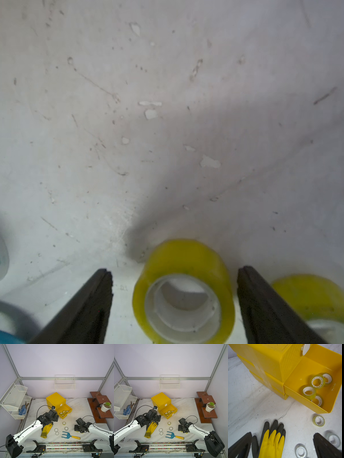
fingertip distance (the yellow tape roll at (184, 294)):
19 mm
